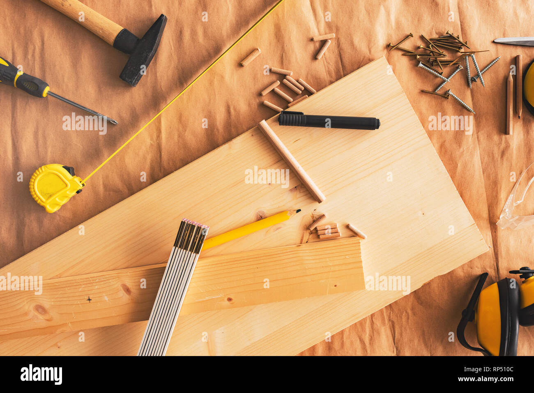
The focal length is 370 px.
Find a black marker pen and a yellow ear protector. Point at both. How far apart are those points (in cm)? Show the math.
Black marker pen: pixel (327, 121), depth ≈ 49.1 cm
Yellow ear protector: pixel (493, 318), depth ≈ 49.8 cm
Difference across the image ≈ 34.2 cm
Depth difference = 49.8 - 49.1 = 0.7 cm
Total distance = sqrt(difference across the image^2 + depth difference^2) = sqrt(34.2^2 + 0.7^2) = 34.2 cm
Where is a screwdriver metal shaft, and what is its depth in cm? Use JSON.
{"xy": [83, 108], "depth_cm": 50.6}
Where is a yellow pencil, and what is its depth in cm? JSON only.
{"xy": [249, 229], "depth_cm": 48.8}
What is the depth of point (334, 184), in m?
0.502
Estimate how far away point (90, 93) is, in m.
0.517
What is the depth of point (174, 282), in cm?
46.4
